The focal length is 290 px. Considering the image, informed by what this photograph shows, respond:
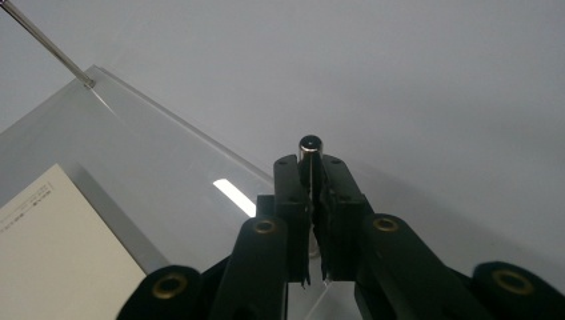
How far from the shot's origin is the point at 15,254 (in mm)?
179

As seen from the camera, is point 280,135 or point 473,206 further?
point 280,135

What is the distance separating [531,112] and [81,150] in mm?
260

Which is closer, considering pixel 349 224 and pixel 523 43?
pixel 349 224

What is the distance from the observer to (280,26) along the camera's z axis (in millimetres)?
193

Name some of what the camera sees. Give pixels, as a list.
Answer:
- short metal pin (309, 144)

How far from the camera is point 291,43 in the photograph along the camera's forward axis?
0.183 m

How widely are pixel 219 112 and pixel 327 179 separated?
0.112 metres

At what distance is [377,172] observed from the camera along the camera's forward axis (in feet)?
0.439

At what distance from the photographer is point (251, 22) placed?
204 millimetres

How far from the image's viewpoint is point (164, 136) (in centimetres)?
18.3

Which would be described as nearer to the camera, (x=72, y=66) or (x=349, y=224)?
(x=349, y=224)

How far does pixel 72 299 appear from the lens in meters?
0.154

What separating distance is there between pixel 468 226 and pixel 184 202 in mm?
135

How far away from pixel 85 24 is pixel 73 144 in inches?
5.62

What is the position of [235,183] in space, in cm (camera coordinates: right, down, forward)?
(-2.5, 1.3, 15.4)

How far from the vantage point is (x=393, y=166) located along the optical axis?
0.133 meters

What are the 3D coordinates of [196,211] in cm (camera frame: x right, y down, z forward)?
(-4.5, 2.7, 15.4)
